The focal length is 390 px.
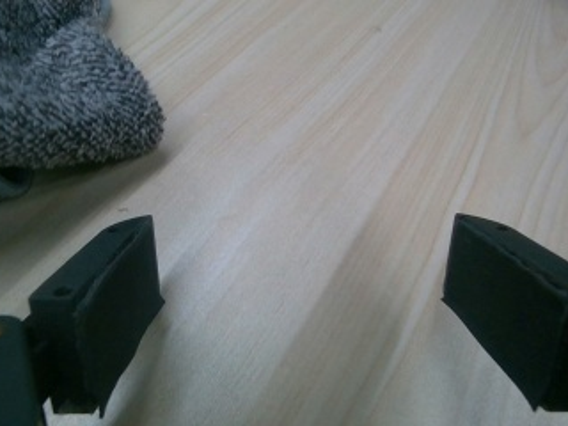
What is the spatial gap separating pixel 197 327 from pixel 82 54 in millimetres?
88

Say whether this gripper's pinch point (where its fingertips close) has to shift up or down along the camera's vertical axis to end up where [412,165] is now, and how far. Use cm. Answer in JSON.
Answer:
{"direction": "up", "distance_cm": 2.5}

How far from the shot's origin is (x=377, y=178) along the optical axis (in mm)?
142

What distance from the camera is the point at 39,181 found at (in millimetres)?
122

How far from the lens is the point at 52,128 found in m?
0.096

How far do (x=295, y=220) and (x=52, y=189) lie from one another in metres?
0.080

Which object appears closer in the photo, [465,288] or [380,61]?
[465,288]

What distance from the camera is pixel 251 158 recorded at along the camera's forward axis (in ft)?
0.456

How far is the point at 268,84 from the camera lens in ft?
0.523

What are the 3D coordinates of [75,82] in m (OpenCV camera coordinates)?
(-0.063, -0.039, 0.113)

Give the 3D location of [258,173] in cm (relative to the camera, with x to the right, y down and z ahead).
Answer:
(-0.9, -1.4, 13.6)

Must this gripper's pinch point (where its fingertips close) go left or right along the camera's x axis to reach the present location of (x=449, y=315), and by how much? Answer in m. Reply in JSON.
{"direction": "right", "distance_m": 0.047}

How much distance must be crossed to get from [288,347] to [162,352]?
3.4cm

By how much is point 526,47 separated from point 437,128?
8.6cm

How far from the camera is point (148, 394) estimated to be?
0.317 ft

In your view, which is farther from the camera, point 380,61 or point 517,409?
point 380,61

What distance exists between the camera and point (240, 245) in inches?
4.78

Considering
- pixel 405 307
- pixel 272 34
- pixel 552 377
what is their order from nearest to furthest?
pixel 552 377
pixel 405 307
pixel 272 34

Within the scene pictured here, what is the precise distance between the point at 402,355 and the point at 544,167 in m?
0.102

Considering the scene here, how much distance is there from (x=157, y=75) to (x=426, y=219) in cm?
11.8

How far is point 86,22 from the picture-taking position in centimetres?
13.5

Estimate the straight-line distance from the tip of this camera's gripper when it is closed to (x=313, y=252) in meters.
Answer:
0.012

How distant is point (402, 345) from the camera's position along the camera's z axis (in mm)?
113

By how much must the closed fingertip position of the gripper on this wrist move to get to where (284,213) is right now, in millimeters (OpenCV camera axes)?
(-4, -7, 15)

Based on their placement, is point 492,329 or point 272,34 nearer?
point 492,329

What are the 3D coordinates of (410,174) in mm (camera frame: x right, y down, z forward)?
(47, -14, 146)

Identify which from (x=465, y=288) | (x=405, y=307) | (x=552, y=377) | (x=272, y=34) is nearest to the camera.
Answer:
(x=552, y=377)
